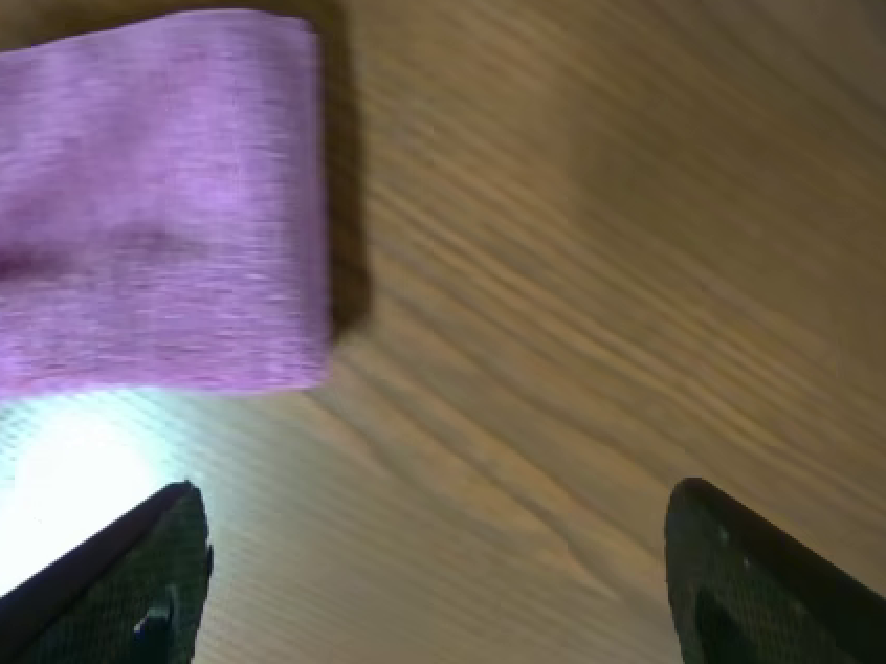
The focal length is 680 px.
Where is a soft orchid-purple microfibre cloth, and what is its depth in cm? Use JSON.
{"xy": [53, 216], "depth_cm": 20.2}
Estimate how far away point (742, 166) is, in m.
0.247
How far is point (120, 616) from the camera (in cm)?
7.0
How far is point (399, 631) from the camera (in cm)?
26.5
